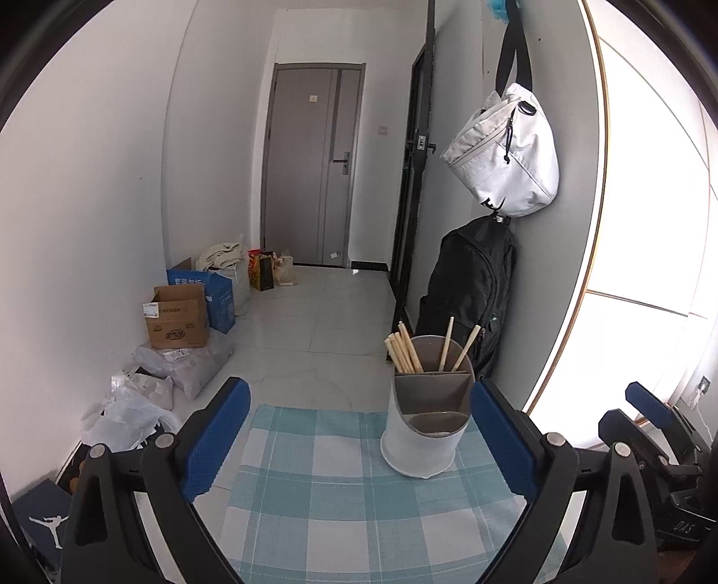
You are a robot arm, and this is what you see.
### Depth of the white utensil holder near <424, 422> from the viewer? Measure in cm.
~31.2 cm

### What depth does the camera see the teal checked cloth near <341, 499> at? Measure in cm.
~29.6 cm

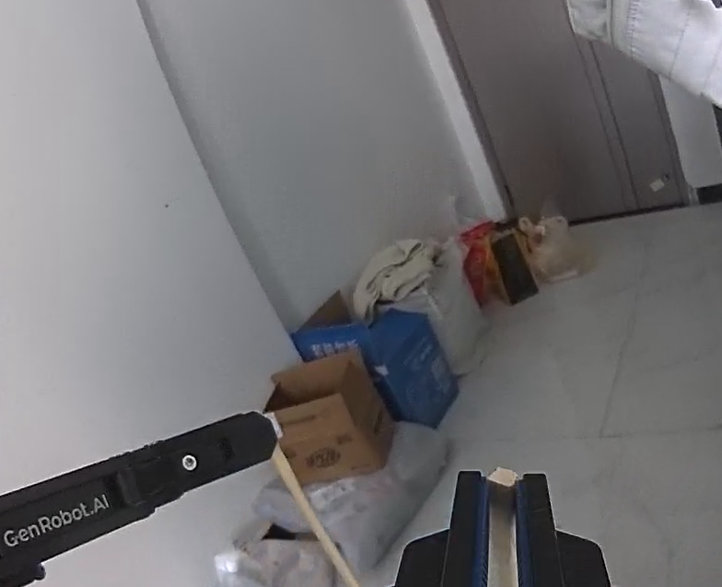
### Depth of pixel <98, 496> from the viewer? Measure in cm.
~13.1 cm

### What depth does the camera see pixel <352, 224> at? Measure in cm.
~182.4 cm

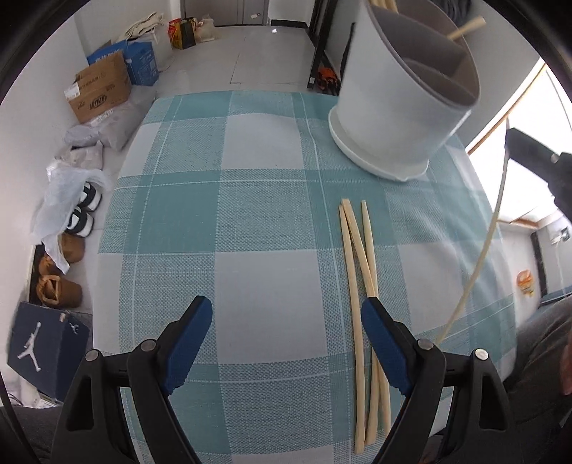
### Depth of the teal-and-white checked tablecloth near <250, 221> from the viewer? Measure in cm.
~15.6 cm

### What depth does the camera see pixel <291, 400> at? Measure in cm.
~11.6 cm

